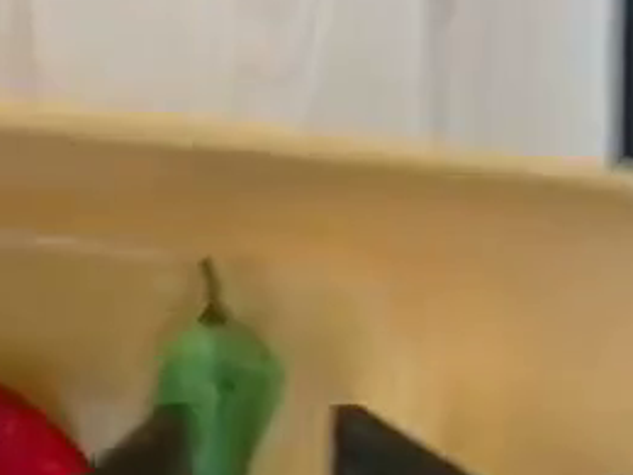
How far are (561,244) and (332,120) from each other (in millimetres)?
70

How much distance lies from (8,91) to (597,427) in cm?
12.6

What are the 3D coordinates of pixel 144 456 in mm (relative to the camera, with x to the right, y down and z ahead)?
(-19, 24, 82)

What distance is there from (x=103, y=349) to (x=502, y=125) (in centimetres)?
11.0

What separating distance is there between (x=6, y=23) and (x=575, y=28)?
13.6 centimetres

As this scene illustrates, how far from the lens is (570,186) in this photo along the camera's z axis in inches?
4.42

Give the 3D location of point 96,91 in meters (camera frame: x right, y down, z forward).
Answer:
(-0.046, -0.031, 0.163)

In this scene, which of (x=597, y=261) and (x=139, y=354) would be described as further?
(x=139, y=354)

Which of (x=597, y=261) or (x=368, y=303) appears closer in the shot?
(x=597, y=261)

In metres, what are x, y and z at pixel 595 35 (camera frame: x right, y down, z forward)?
(0.067, -0.049, 0.211)

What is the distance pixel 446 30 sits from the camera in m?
0.194

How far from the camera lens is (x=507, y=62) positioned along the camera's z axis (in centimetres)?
20.2

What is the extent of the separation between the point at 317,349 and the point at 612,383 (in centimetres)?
6.7

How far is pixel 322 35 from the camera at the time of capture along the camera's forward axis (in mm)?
182

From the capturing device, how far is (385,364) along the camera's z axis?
185mm

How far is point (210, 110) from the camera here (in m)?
0.173

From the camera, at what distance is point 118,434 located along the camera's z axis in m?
0.165

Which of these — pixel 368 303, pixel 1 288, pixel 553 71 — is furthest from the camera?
pixel 553 71

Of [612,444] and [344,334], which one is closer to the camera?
[612,444]

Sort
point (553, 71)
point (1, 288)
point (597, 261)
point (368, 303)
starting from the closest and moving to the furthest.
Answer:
point (597, 261)
point (1, 288)
point (368, 303)
point (553, 71)

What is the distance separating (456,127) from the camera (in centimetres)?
19.8

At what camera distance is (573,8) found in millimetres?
208
